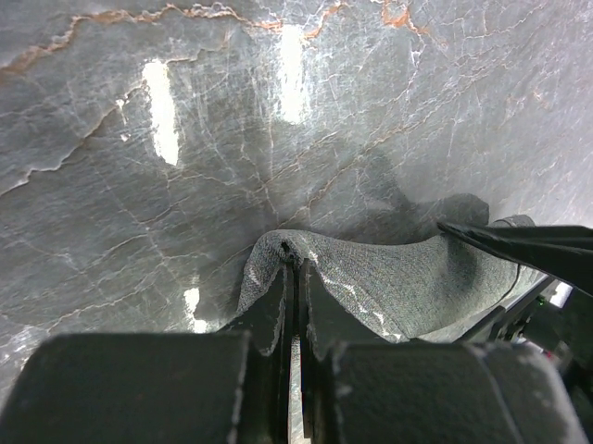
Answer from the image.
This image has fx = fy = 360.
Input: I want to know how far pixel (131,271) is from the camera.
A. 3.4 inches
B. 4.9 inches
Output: B
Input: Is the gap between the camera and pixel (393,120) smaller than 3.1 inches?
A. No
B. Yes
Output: A
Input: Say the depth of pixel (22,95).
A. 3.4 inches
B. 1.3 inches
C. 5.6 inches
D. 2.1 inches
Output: A
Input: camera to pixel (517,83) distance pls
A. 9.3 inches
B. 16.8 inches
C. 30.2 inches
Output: A
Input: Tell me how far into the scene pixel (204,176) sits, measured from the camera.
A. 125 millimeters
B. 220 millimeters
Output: A
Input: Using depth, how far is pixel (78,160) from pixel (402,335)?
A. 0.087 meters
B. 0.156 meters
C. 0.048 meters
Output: B
